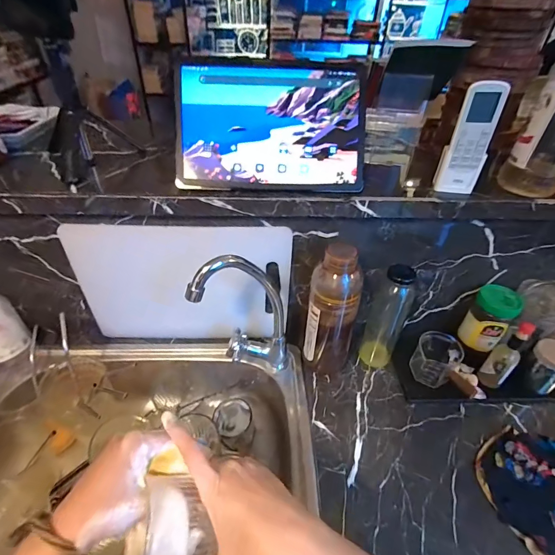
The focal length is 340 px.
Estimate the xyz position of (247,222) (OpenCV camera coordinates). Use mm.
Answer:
(-43, -81, 493)

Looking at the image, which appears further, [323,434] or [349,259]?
[323,434]

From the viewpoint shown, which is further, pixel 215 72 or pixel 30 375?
pixel 30 375

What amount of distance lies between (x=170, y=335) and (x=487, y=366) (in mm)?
564

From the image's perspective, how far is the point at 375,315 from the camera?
1.827 feet

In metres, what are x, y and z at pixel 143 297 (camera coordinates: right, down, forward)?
(-0.239, 0.035, 0.603)

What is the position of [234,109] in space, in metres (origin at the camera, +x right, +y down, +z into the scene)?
(-0.058, -0.225, 0.452)

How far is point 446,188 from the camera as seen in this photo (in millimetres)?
484

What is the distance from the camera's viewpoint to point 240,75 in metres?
0.450

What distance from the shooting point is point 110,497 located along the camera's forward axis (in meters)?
0.284

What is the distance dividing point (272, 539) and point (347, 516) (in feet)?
0.719

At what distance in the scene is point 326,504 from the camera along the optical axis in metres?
0.442

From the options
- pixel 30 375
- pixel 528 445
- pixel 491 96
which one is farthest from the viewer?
pixel 30 375

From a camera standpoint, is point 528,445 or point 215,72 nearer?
point 215,72

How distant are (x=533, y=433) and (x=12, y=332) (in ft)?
2.772

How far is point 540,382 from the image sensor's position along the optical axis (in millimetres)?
563

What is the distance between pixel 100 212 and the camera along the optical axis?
1.519 feet

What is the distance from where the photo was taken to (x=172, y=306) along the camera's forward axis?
0.627 metres

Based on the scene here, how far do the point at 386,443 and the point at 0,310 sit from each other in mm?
650

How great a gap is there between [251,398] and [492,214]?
0.511 m

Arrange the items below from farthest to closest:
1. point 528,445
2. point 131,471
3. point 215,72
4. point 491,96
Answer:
point 528,445 → point 215,72 → point 491,96 → point 131,471

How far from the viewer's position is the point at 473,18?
0.456 m

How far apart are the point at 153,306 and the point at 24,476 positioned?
30.6cm
